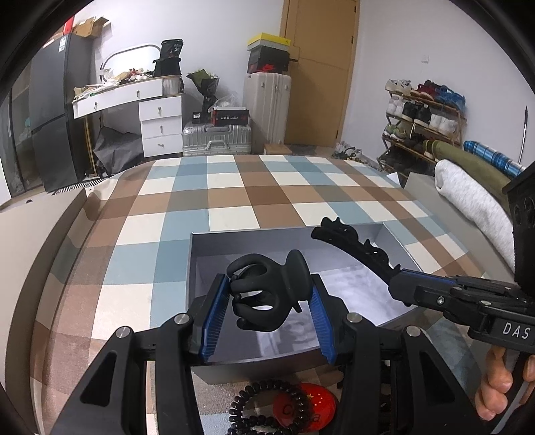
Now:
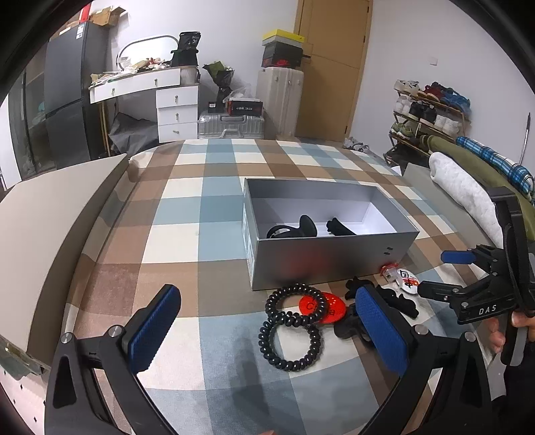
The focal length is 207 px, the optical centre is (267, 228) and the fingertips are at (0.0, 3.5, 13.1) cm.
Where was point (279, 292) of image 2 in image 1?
[246, 392]
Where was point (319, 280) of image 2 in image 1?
[302, 367]
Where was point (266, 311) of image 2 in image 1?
[230, 418]
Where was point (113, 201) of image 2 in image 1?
[67, 249]
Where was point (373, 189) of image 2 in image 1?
[379, 226]
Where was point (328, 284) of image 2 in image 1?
[315, 370]
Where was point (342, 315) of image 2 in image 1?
[331, 417]
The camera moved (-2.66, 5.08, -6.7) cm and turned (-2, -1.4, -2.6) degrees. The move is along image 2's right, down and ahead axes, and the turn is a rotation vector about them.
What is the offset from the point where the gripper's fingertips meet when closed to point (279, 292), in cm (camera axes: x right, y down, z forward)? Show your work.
In image 1: (246, 392)
Lens distortion: too large to triangulate
Depth ≈ 18.0 cm
Right of the camera = (x - centre x) · depth / focal length = (279 - 267) · 18.0 / 207 = 1.0 cm
Down from the camera = (y - centre y) · depth / focal length = (292 - 228) · 18.0 / 207 = 5.6 cm
From the fingertips = (right, down, depth) - fingertips = (1.0, 5.6, 18.0) - (0.0, 3.5, 13.1) = (1.0, 2.1, 4.9) cm
Would closing now pinch that exact spot? no
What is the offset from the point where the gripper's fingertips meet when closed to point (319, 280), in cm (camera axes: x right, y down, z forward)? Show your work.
In image 1: (302, 367)
Lens distortion: too large to triangulate
Depth ≈ 19.6 cm
Right of the camera ≈ 5.1 cm
Down from the camera ≈ 5.1 cm
From the fingertips = (right, down, depth) - fingertips = (5.1, 5.1, 19.6) - (0.0, 3.5, 13.1) = (5.1, 1.6, 6.5) cm
Would closing now pinch that exact spot? no
